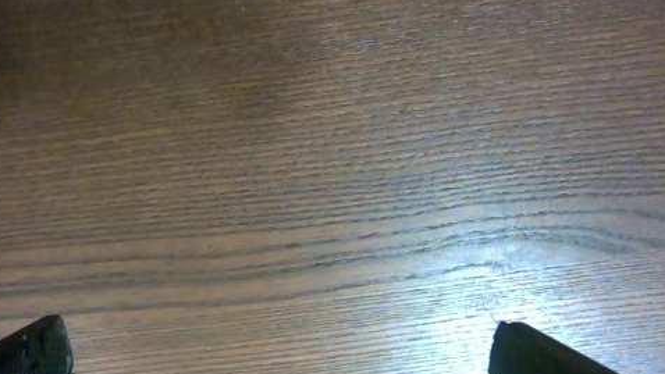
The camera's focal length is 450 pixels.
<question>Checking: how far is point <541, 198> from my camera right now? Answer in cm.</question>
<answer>17.6</answer>
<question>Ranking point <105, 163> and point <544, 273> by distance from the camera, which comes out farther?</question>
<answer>point <544, 273></answer>
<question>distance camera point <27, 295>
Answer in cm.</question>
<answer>16.1</answer>
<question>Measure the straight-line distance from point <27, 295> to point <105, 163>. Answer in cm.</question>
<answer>6.1</answer>
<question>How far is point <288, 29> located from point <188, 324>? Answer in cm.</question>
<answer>11.6</answer>
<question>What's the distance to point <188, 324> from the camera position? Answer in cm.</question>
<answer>17.2</answer>
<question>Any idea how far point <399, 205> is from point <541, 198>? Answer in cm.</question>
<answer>5.3</answer>
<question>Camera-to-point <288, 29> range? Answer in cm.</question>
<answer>15.1</answer>
